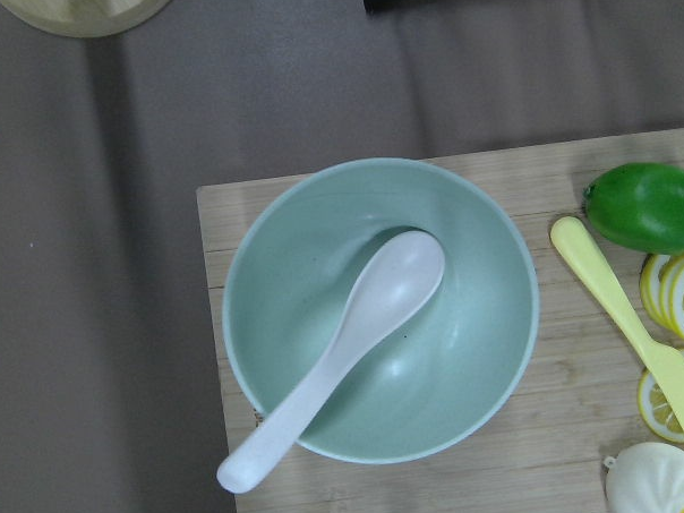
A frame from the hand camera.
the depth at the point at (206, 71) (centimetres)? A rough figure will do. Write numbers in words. Thirty-four centimetres
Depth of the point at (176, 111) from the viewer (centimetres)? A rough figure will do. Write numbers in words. Thirty-four centimetres
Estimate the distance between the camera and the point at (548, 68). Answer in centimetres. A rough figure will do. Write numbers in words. Thirty-four centimetres
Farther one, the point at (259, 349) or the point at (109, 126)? The point at (109, 126)
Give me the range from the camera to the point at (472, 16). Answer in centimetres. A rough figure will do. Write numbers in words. Thirty-four centimetres
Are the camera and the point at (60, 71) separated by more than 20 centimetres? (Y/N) Y
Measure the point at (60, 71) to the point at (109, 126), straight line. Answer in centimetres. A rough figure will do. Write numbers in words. Five centimetres
